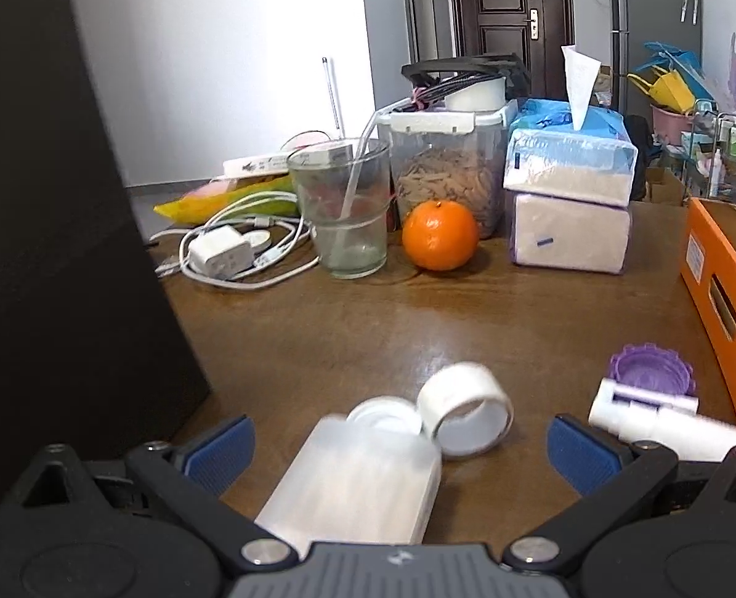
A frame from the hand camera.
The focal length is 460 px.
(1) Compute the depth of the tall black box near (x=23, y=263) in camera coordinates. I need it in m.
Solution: Somewhere near 0.172 m.
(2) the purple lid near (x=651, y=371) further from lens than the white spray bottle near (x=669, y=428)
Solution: Yes
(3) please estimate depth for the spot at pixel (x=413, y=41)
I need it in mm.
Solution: Its depth is about 3108 mm.
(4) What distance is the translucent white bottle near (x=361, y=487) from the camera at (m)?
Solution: Its depth is about 0.180 m.
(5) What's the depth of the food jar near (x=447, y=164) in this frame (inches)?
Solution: I'd estimate 16.0 in.
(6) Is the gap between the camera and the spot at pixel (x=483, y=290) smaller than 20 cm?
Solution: No
